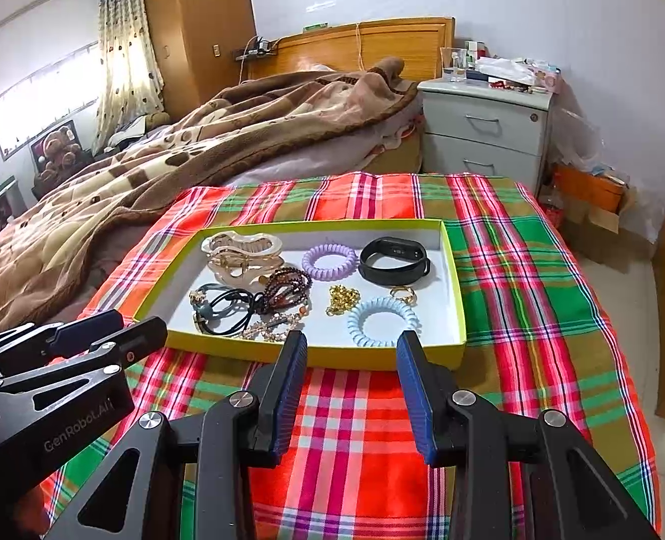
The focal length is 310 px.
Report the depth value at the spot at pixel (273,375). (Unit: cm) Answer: 9.1
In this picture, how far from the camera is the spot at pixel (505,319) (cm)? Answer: 22.5
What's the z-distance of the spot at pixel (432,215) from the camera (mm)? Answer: 351
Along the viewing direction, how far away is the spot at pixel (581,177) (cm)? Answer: 77.0
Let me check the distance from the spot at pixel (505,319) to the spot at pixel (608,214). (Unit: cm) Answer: 99.2
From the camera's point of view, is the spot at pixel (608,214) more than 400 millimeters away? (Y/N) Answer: Y
